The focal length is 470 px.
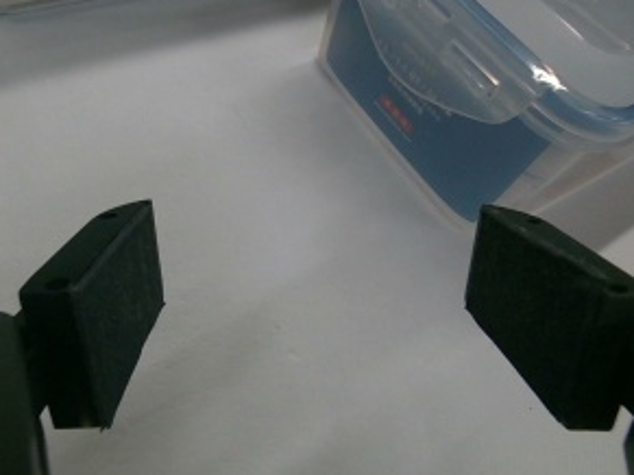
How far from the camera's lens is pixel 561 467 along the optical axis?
0.147 meters

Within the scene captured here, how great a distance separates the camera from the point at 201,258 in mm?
152

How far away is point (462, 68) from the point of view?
0.148 m

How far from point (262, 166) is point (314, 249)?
0.039 metres

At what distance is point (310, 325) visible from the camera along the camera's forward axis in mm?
149

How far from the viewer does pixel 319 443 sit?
0.131 metres

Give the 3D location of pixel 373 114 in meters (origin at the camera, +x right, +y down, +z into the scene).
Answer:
(0.023, -0.050, 0.195)

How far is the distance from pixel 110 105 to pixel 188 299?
0.085 meters

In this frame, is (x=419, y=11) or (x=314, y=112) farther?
(x=314, y=112)

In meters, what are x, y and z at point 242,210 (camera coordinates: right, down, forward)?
(-0.026, -0.010, 0.165)

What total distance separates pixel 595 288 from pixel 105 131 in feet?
0.520

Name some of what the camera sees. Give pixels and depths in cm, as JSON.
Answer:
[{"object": "lid clip", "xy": [447, 66], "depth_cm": 15.2}]

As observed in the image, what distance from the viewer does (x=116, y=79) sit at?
0.183 meters

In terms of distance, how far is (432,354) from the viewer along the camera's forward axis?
0.510 feet

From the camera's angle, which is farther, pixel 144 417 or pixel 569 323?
pixel 144 417

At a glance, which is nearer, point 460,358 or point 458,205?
point 460,358

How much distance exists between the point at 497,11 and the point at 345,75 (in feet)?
0.229

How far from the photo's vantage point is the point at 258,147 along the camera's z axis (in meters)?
0.183
